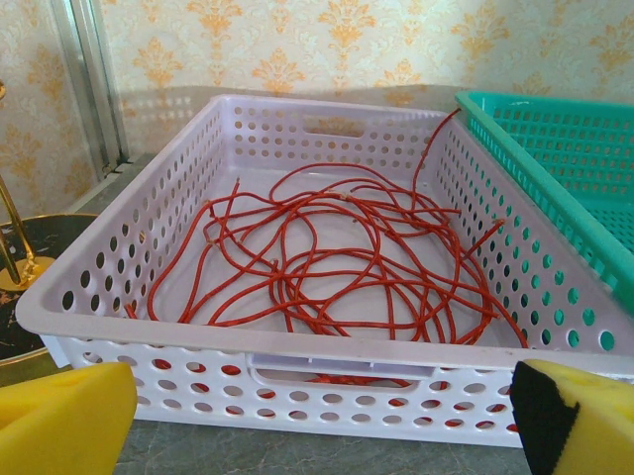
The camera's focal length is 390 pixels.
Query: If the end effector travels 15 cm straight along where it's pointed, does it stop short of the green basket seen at column 555, row 139?
1: Yes
2: No
Result: 1
Query: is the green basket seen at column 555, row 139 on the gripper's right side
1: No
2: Yes
Result: 2
Query: What lateral offset do the fingertips have to make up to be aligned with the white basket seen at column 327, row 350?
Result: 0.4 cm to the right
